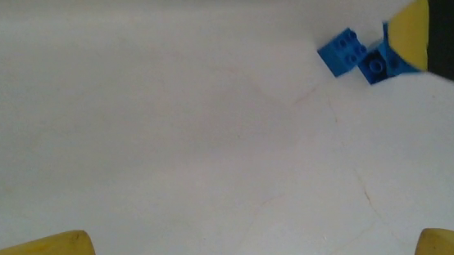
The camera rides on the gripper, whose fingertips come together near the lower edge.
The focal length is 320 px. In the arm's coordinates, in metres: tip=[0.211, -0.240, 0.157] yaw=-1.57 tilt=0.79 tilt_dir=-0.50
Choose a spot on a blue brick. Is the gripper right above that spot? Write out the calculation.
Blue brick: at (343, 51)
Spot straight below the gripper: (164, 221)
Offset right in the image: about 0.146 m
Offset up in the image: about 0.142 m
Image right, in the arm's axes = (cos(yaw), sin(yaw)) = (cos(-1.57), sin(-1.57)) = (0.001, -1.000)
Image up, in the arm's axes = (-sin(yaw), cos(yaw)) = (1.000, 0.001)
Move = offset right * image right + offset up * image up = 0.146 * (0.001, -1.000) + 0.142 * (1.000, 0.001) = (0.142, -0.146) m
New position = tip + move = (0.211, -0.240) + (0.142, -0.146) = (0.353, -0.386) m
Distance to move = sqrt(0.142^2 + (-0.146)^2) = 0.204 m
Lined up (within 0.02 m)? 0.204 >= 0.02, so no
